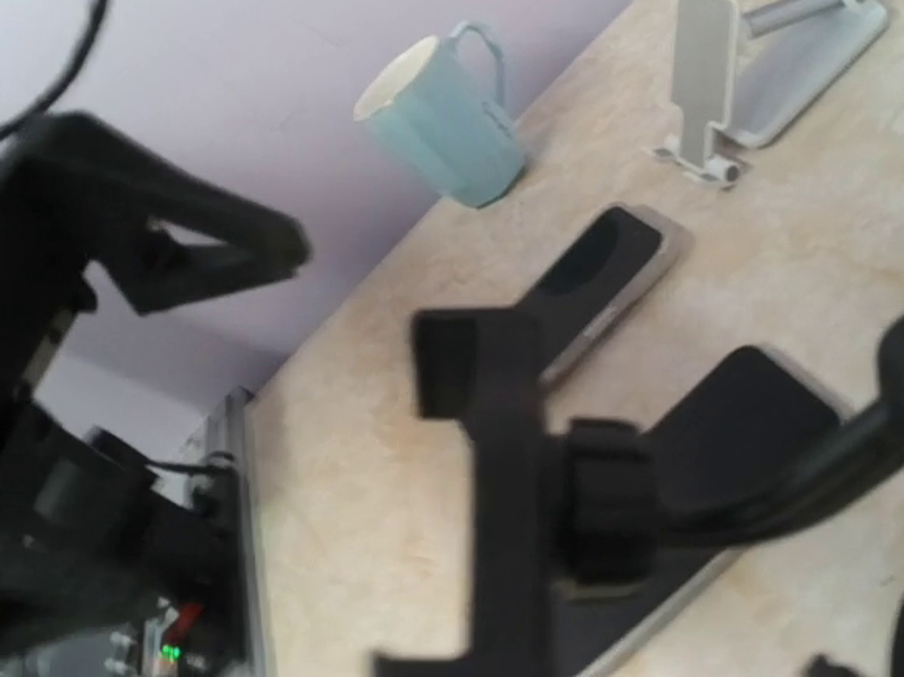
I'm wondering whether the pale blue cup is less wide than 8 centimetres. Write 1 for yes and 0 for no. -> 0
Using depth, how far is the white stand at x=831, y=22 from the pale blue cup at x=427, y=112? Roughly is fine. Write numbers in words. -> Twenty-six centimetres
